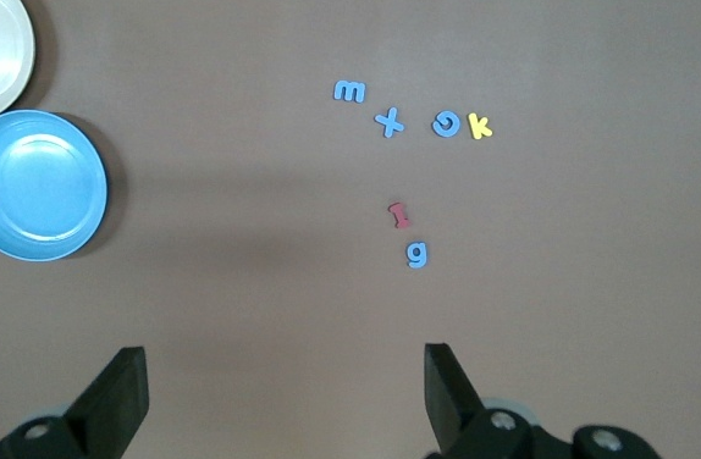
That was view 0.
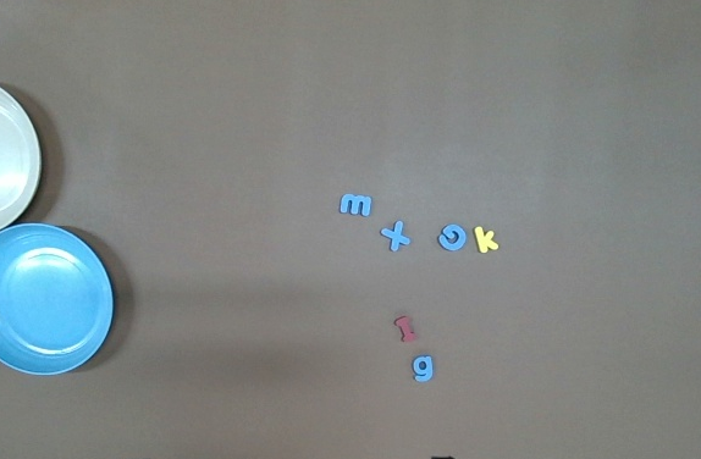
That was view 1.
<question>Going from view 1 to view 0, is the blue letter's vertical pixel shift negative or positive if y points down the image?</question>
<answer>negative</answer>
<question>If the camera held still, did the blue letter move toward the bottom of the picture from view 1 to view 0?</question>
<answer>no</answer>
